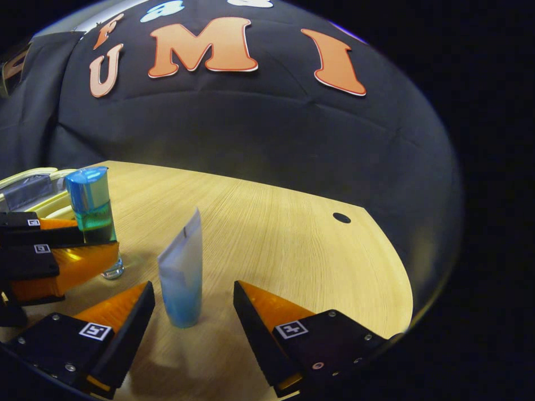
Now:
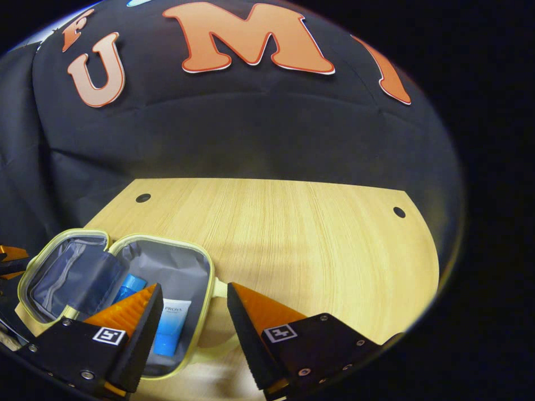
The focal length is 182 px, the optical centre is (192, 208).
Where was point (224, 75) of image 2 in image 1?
[173, 79]
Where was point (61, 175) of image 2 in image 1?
[58, 145]
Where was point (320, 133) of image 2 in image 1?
[243, 123]
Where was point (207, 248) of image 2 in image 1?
[111, 195]
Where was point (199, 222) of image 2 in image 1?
[122, 183]
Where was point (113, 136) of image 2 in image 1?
[100, 120]
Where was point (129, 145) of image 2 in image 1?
[107, 129]
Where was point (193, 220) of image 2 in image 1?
[119, 182]
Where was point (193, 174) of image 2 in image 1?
[144, 158]
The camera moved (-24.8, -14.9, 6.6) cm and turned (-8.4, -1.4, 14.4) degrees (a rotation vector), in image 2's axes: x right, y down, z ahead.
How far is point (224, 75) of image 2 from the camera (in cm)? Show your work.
Match in image 1: (173, 79)
Lens distortion: too large to triangulate
Estimated depth ≈ 30.3 cm
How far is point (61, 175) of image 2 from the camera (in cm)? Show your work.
Match in image 1: (58, 145)
Lens distortion: too large to triangulate
Estimated depth ≈ 70.2 cm
